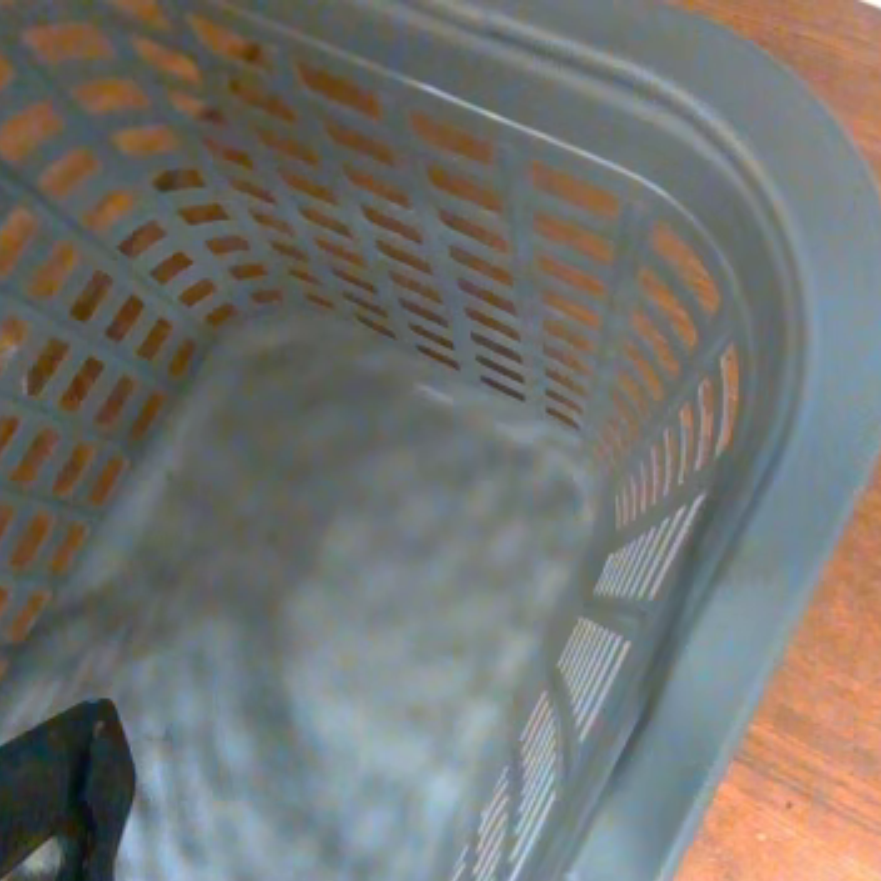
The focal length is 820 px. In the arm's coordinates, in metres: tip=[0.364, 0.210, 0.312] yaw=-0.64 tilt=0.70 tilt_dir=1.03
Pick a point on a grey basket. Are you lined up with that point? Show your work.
Grey basket: pixel (108, 241)
Going straight down, the gripper lands at: (589, 673)
Offset right in the picture: about -0.194 m
Offset up in the picture: about 0.173 m
Picture right, in the arm's axes = (cos(yaw), sin(yaw)) = (cos(-0.64), sin(-0.64)) = (0.802, -0.597)
Picture up, in the arm's axes = (-sin(yaw), cos(yaw)) = (0.597, 0.802)
Move = offset right * picture right + offset up * picture up = -0.194 * (0.802, -0.597) + 0.173 * (0.597, 0.802) = (-0.052, 0.255) m
New position = tip + move = (0.364, 0.210) + (-0.052, 0.255) = (0.312, 0.465) m
Distance to move = sqrt((-0.052)^2 + 0.255^2) = 0.260 m
Lined up (within 0.02 m)? 0.260 >= 0.02, so no
